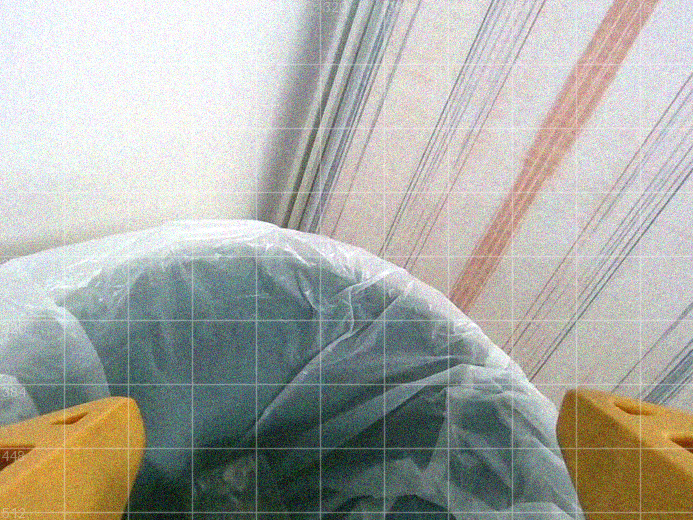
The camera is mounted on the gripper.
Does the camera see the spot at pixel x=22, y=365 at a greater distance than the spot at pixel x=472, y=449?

No.

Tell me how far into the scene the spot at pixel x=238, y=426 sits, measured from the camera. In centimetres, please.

~31.0 centimeters.

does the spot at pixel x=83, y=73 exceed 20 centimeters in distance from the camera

Yes.

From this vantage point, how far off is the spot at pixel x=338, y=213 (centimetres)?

~57.9 centimeters.

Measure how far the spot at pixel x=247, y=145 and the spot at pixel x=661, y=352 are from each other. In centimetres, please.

~53.2 centimeters.

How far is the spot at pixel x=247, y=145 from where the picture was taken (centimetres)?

~55.2 centimeters.

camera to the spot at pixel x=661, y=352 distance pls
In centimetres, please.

~43.7 centimeters.

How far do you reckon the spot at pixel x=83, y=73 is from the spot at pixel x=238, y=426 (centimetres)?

~30.3 centimeters.

